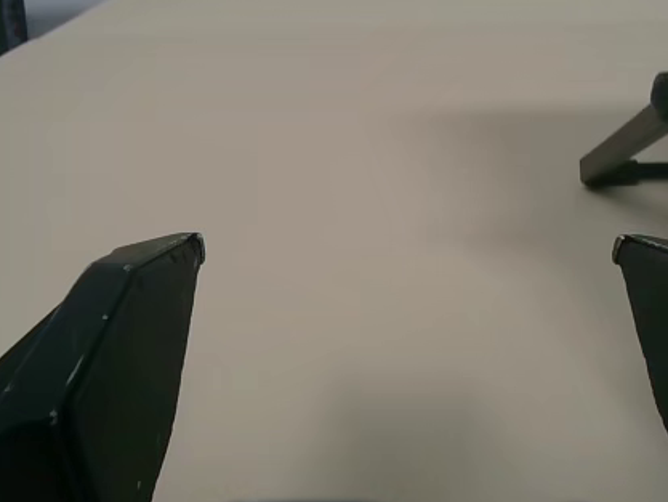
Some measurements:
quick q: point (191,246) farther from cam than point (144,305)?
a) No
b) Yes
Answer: b)
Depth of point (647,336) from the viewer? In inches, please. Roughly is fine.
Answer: 4 inches
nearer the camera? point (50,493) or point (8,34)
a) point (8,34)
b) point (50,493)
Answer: b)
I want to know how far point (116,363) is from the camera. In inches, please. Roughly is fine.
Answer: 3 inches
